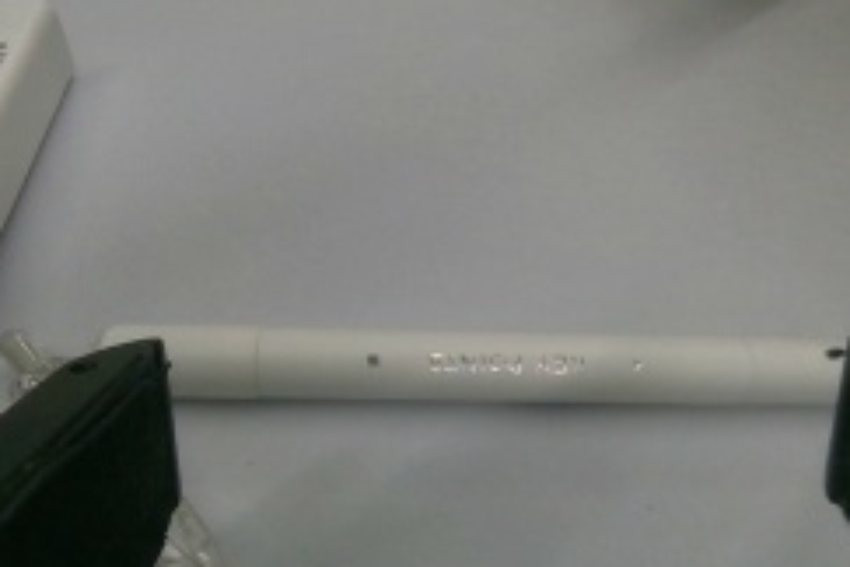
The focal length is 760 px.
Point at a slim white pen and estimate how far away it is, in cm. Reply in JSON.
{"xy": [236, 362], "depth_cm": 13.7}
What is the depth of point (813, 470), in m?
0.143
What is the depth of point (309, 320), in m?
0.150
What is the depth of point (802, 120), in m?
0.196
